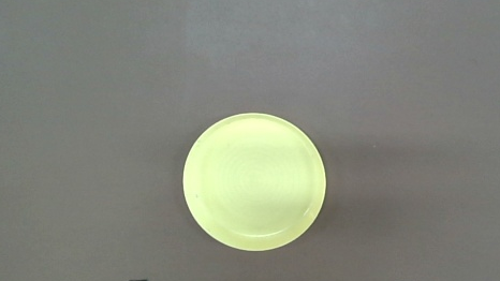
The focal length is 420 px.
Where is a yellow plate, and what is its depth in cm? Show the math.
Location: (253, 171)
Edge pixels: (184, 182), (325, 182)
Apparent span = 325 - 184 = 141 px
Actual span ≈ 18.6 cm
Distance from the camera = focal length · actual span / apparent span = 420 · 18.6 / 141 = 55.4 cm
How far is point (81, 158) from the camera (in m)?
0.550
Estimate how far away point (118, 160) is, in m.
0.551
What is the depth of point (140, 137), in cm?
54.7
